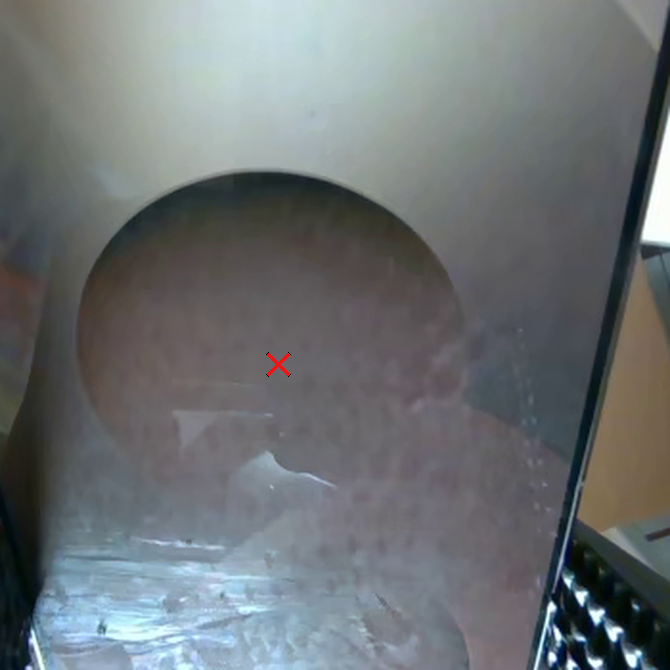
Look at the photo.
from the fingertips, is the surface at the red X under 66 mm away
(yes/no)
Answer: Yes.
